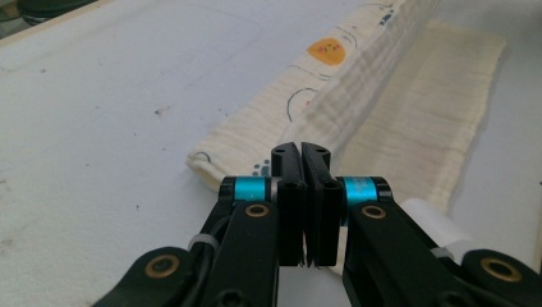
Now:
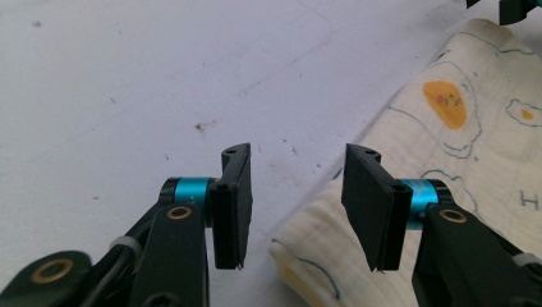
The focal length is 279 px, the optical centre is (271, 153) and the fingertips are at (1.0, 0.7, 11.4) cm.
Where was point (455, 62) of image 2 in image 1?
[339, 25]
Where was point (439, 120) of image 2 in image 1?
[319, 64]
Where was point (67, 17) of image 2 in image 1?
[63, 62]
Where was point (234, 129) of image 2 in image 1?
[183, 109]
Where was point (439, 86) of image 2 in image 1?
[320, 42]
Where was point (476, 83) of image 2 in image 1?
[355, 33]
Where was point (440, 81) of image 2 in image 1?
[322, 39]
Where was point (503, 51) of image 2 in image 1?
[388, 6]
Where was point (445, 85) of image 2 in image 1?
[326, 40]
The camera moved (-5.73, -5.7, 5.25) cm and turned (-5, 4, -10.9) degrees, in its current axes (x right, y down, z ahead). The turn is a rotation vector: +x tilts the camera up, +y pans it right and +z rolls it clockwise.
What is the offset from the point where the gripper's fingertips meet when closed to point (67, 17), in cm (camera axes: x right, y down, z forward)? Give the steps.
Same point in image 1: (63, 62)
Lens distortion: small
Without the rotation = (63, 62) rotated by (5, -4, 10.9) degrees = (48, -16)
Parallax in y = -16 - 17 = -33 px
Pixels from centre = -16 - 153 = -169 px
Depth = (focal length * move down - pixels from centre * move ahead) / parallax = (279 * (-5.7) - (-169) * 5.25) / (-33) = (-1590.3 - (-887.25)) / (-33) = -703.05 / (-33) = 21.3 cm
Right of the camera ~ -15.8 cm
Down from the camera ~ -10.6 cm
From the fingertips = (right, down, depth) - fingertips = (-15.8, -10.6, 21.3) - (1.0, 0.7, 11.4) = (-16.8, -11.3, 9.9) cm
Between the fingers? no
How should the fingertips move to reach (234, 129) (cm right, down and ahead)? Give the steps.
Same point in image 1: (183, 109)
Lens distortion: small
Without the rotation = (183, 109) rotated by (5, -4, 10.9) degrees = (172, 64)
Parallax in y = 64 - 129 = -65 px
Pixels from centre = 64 - 153 = -89 px
Depth = (focal length * move down - pixels from centre * move ahead) / parallax = (279 * (-5.7) - (-89) * 5.25) / (-65) = (-1590.3 - (-467.25)) / (-65) = -1123.05 / (-65) = 17.3 cm
Right of the camera = (x - centre x) * depth / focal length = (234 - 271) * 17.3 / 279 = -2.3 cm
Down from the camera = (y - centre y) * depth / focal length = (129 - 153) * 17.3 / 279 = -1.5 cm
From the fingertips = (right, down, depth) - fingertips = (-2.3, -1.5, 17.3) - (1.0, 0.7, 11.4) = (-3.3, -2.2, 5.9) cm
Between the fingers? no
